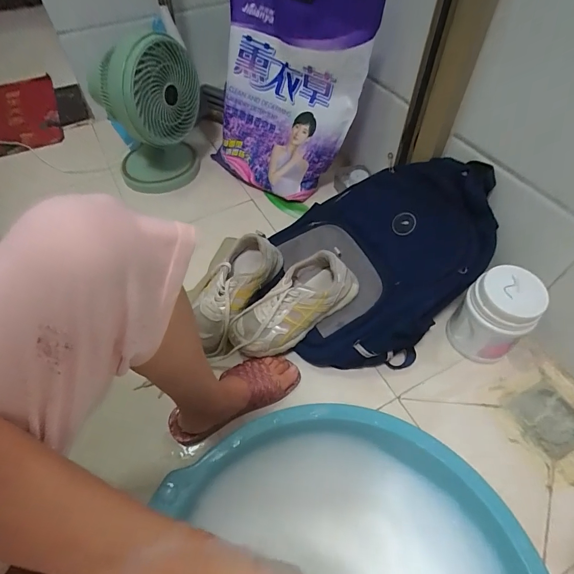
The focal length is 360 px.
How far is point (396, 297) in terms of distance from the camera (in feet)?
2.151

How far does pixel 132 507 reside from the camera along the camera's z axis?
0.278 metres

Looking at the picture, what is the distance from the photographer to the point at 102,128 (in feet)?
3.650

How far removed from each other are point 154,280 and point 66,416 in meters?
0.135

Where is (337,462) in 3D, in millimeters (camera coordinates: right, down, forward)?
(64, 221, 454)

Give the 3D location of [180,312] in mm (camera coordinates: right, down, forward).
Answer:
(-124, 30, 417)

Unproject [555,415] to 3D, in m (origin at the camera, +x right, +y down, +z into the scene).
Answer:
(0.456, 0.218, 0.612)

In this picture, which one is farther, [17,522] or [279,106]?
[279,106]

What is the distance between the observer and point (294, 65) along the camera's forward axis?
0.823 meters

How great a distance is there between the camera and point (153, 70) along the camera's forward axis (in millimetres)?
748

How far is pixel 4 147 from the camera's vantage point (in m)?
1.030

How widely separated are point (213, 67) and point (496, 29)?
80.1cm

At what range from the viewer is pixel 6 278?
0.855 feet

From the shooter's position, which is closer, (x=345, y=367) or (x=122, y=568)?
(x=122, y=568)

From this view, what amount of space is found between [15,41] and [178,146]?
987mm

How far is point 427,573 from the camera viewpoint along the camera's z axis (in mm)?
401

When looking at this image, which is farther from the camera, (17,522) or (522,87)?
(522,87)

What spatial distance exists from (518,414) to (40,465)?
68.0 centimetres

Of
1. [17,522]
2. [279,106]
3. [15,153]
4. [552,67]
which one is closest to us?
[17,522]

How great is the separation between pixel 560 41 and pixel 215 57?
0.834 meters

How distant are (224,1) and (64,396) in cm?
102.6

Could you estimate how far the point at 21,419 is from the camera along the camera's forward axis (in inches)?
11.10

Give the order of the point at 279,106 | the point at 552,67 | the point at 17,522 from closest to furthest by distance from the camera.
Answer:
the point at 17,522 < the point at 552,67 < the point at 279,106
